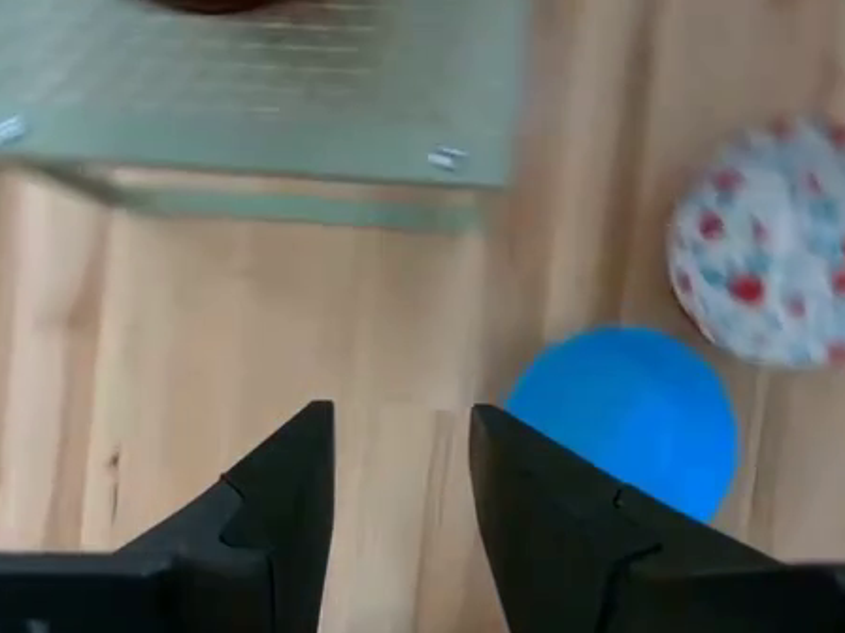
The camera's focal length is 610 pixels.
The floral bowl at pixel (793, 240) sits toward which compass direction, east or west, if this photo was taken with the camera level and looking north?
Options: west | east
east
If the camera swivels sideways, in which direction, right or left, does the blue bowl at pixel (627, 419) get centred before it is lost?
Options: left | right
right
